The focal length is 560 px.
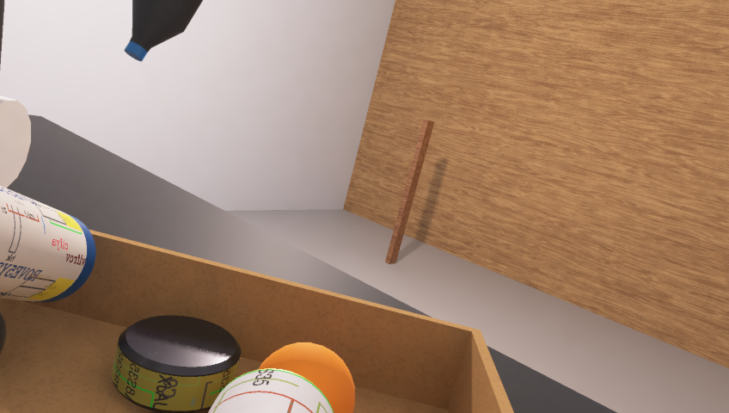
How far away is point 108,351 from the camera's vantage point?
430 millimetres

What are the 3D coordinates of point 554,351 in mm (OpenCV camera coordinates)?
(870, 662, 2575)

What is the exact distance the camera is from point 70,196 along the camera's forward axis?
2.617 ft

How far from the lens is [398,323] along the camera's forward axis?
18.15 inches

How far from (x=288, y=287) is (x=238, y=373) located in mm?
77

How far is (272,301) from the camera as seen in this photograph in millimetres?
462

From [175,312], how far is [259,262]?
258 millimetres

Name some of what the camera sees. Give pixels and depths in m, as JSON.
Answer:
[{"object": "can", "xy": [174, 363], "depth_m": 0.370}]

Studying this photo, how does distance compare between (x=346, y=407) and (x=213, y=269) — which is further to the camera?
(x=213, y=269)

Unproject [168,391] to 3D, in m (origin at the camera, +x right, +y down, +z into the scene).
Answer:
(-0.127, 0.121, 0.367)

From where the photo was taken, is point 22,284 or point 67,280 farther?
point 67,280

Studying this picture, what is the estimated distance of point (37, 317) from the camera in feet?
1.479

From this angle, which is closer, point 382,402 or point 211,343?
point 211,343

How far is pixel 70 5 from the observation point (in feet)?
8.116

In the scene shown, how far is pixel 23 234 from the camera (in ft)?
1.077

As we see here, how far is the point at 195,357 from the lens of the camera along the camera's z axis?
38.4 centimetres

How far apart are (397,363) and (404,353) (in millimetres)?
11

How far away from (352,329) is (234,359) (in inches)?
4.12
